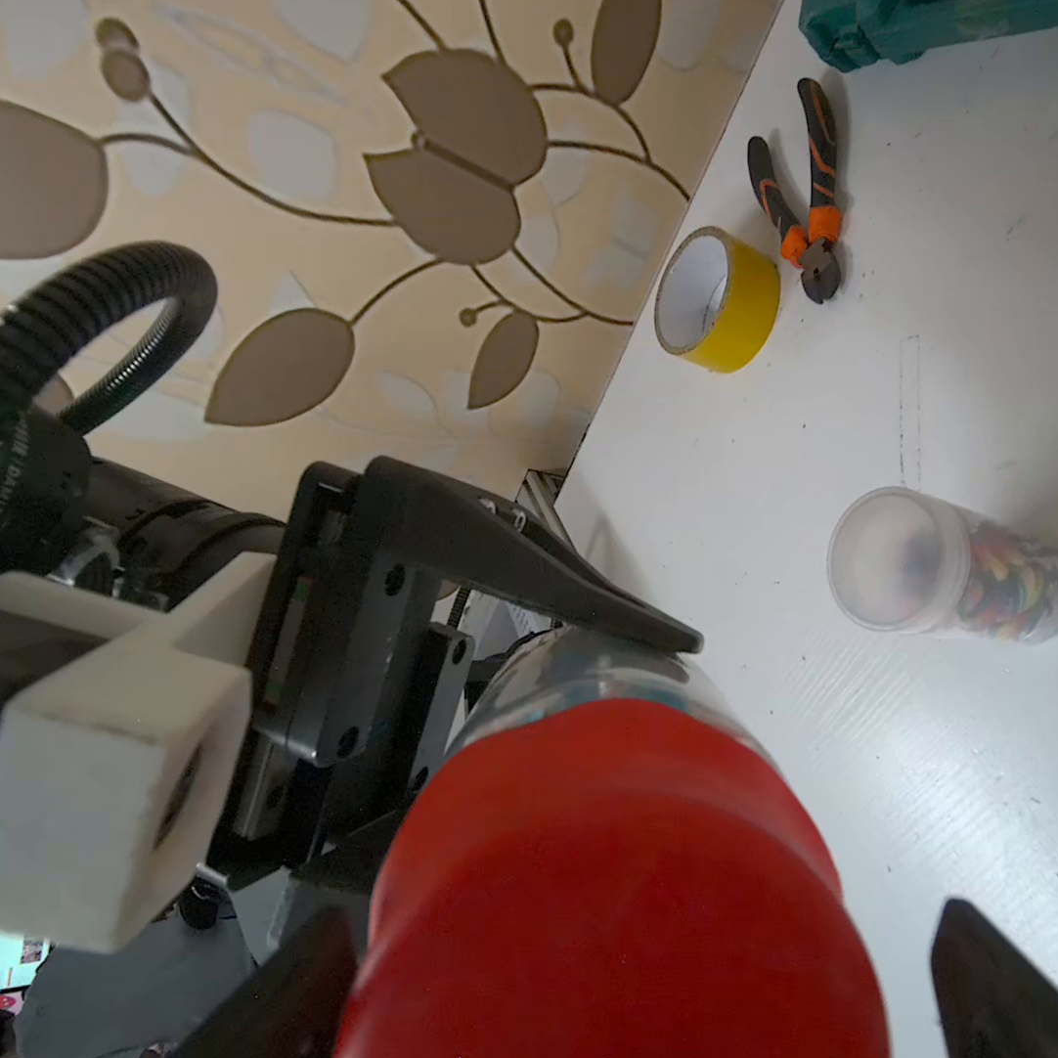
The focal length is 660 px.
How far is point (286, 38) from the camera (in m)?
0.478
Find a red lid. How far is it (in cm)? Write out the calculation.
Location: (613, 1002)
Opposite edges: (372, 935), (857, 935)
Size in the image = 857 - 372 = 485 px
Actual size ≈ 5.3 cm
Distance from the camera = focal length · actual size / size in the image = 660 · 5.3 / 485 = 7.2 cm
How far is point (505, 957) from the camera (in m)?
0.066
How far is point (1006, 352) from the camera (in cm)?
34.8
